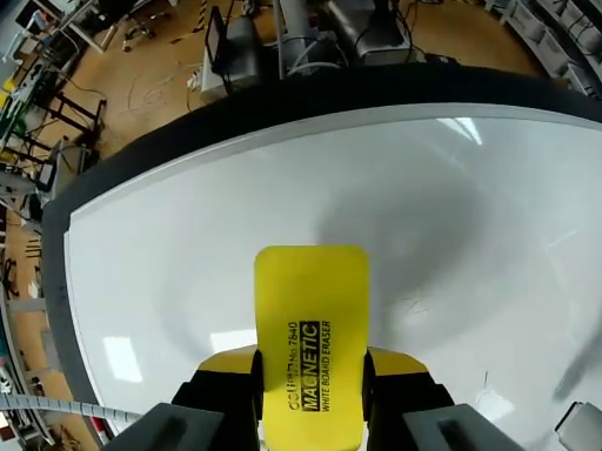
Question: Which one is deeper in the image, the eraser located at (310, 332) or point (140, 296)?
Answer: point (140, 296)

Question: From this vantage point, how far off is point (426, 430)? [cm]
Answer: 3.9

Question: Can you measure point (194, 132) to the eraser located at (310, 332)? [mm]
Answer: 206

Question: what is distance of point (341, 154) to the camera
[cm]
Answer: 18.1

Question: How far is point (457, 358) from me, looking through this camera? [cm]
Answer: 14.4

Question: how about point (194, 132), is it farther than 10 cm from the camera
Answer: yep

